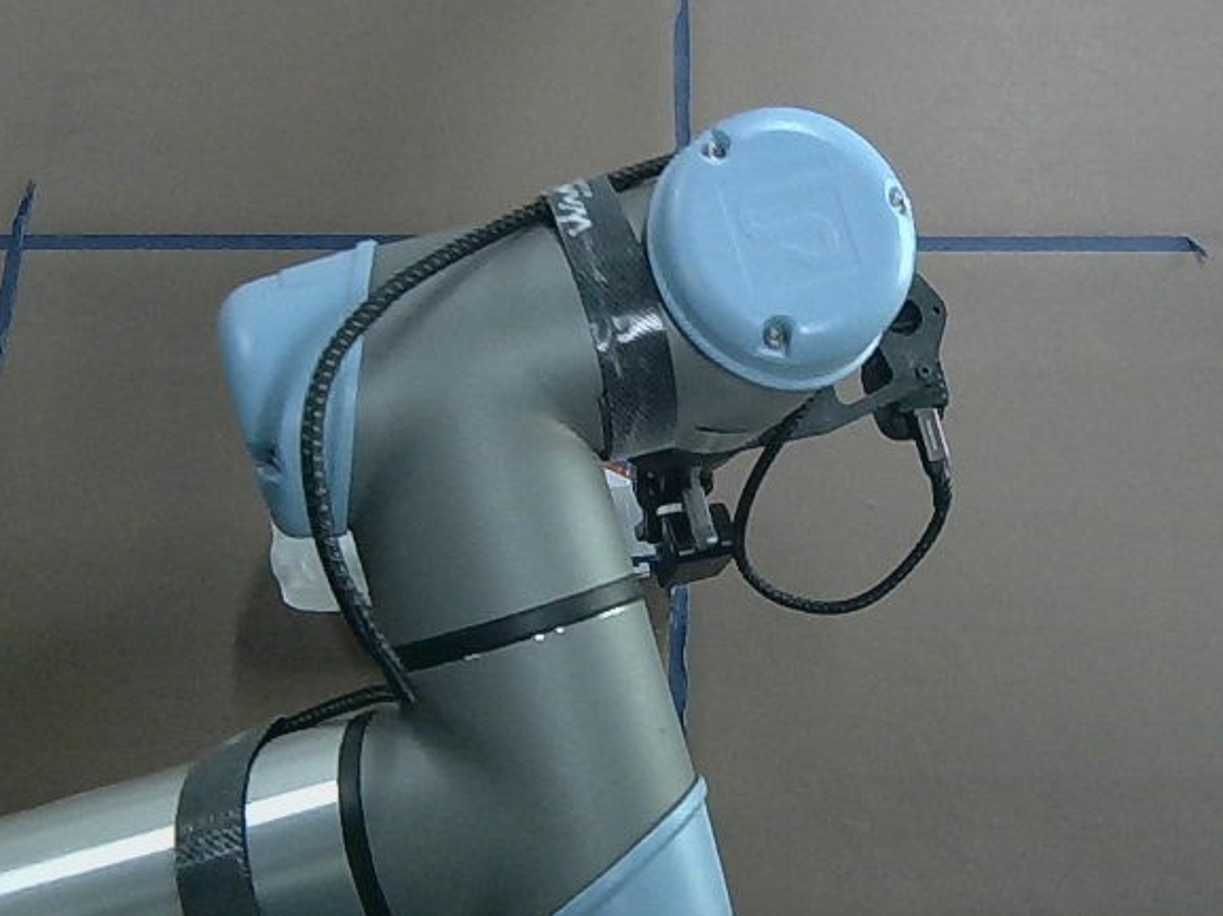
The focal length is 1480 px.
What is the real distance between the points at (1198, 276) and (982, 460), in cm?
18.1
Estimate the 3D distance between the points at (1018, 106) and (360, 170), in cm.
41.4
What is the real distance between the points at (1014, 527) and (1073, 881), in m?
0.191
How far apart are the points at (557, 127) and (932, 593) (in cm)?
37.1
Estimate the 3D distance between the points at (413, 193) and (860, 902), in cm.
48.7
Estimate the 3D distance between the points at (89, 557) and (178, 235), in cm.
20.2
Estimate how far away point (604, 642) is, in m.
0.404
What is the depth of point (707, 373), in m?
0.423
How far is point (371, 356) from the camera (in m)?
0.394
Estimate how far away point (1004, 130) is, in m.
0.930
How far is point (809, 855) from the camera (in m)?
0.771
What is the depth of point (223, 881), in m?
0.399
